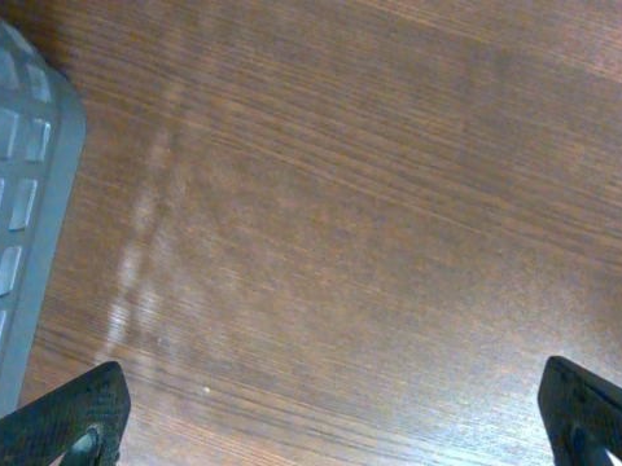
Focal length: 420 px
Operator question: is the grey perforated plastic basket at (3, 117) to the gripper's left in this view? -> yes
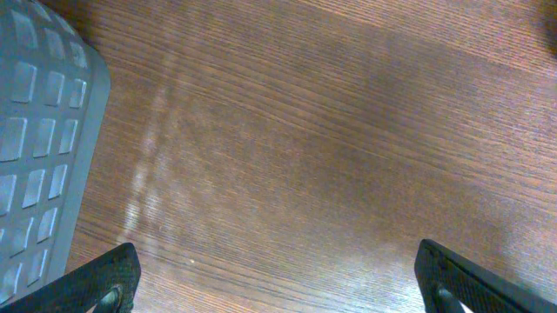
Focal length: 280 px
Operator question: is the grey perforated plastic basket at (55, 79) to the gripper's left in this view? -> yes
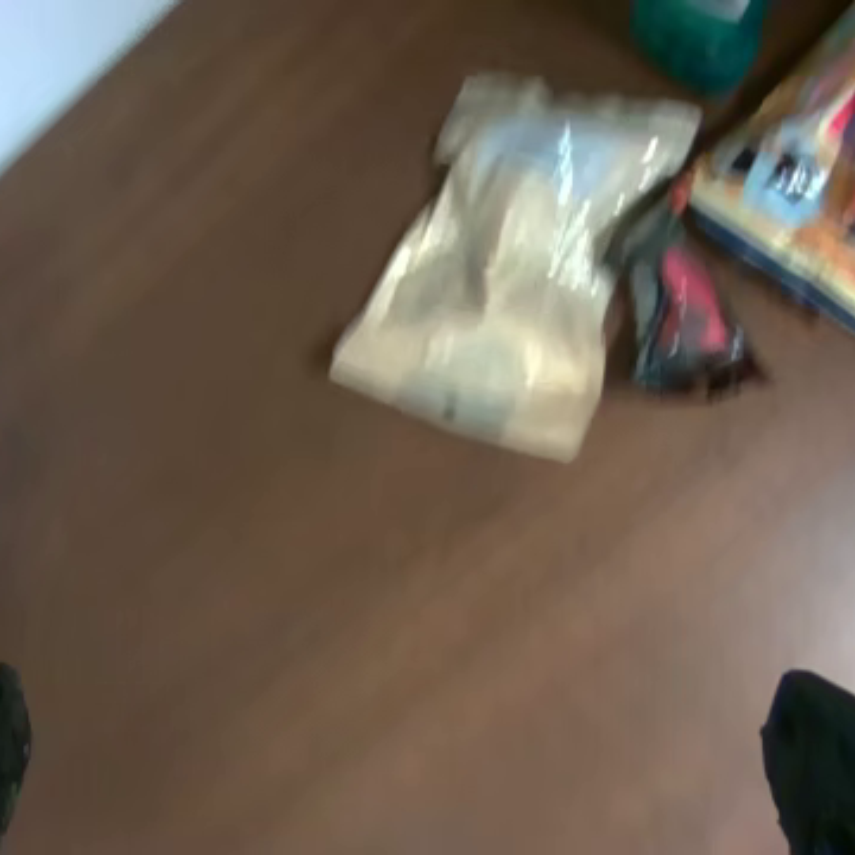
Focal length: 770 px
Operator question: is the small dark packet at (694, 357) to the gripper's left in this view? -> no
